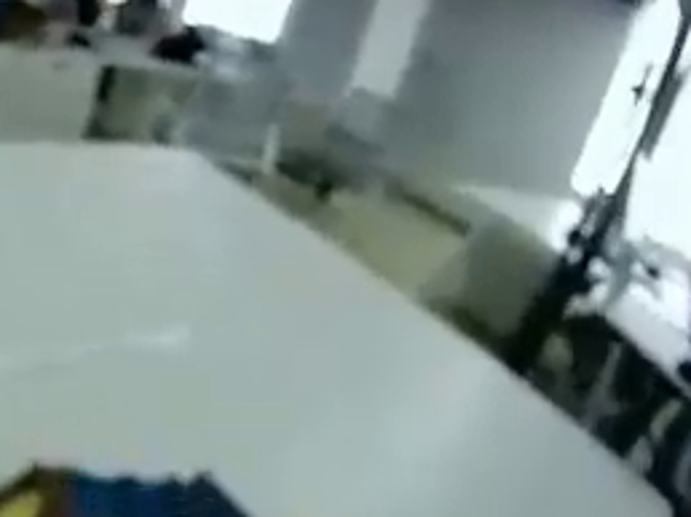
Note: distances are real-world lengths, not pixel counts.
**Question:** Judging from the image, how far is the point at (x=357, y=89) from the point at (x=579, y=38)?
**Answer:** About 213cm.

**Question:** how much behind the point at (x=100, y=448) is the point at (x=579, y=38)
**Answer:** About 394cm.

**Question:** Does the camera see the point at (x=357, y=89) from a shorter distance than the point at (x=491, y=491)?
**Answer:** No.

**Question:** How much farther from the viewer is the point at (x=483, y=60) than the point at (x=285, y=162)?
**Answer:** About 109cm.

